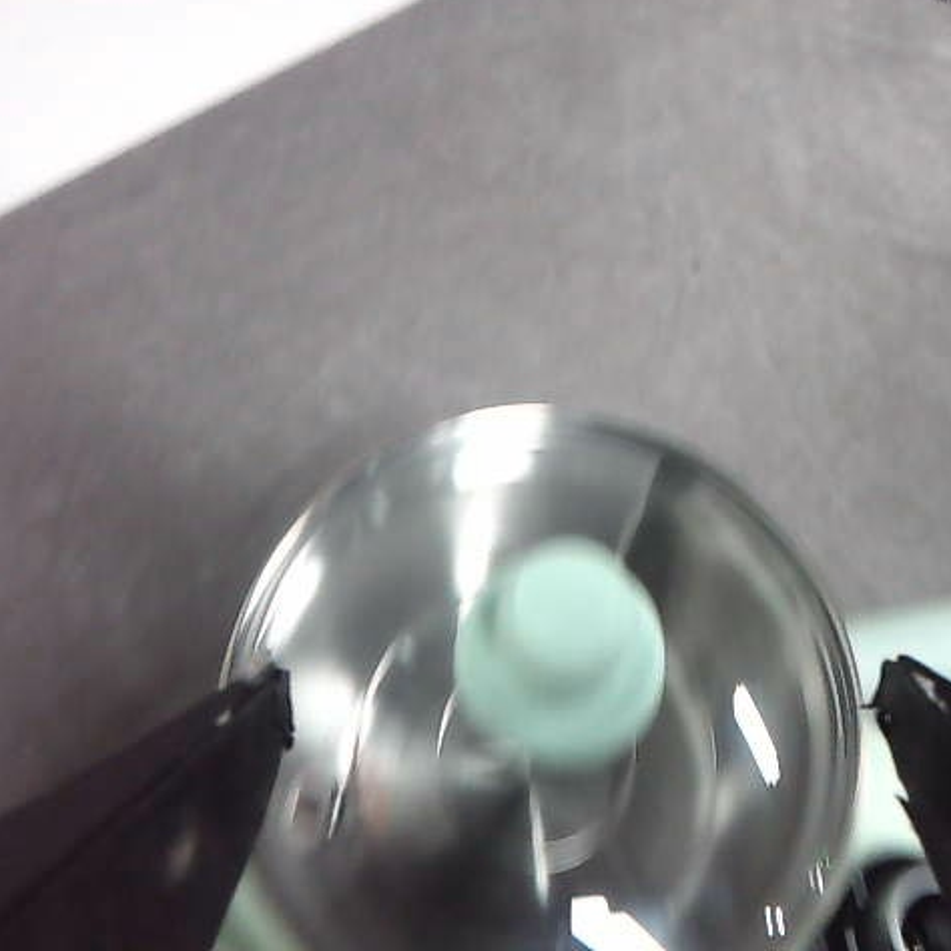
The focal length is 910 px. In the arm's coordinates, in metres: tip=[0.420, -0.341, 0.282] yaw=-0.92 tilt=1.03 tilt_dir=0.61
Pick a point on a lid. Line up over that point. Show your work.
Lid: pixel (506, 721)
Where the gripper would land: (565, 926)
Gap right in the image ≈ -0.015 m
Gap up in the image ≈ 0.029 m
Image right, in the arm's axes = (cos(yaw), sin(yaw)) = (cos(-0.92), sin(-0.92)) = (0.606, -0.796)
Image up, in the arm's axes = (-sin(yaw), cos(yaw)) = (0.796, 0.606)
Move = gap right × image right + gap up × image up = -0.015 × (0.606, -0.796) + 0.029 × (0.796, 0.606) = (0.014, 0.030) m
Target = tip + move = (0.420, -0.341) + (0.014, 0.030) = (0.434, -0.311) m
Length of the move = √(0.014² + 0.030²) = 0.033 m
Lined up to begin with (within 0.02 m)? 0.033 ≥ 0.02, so no
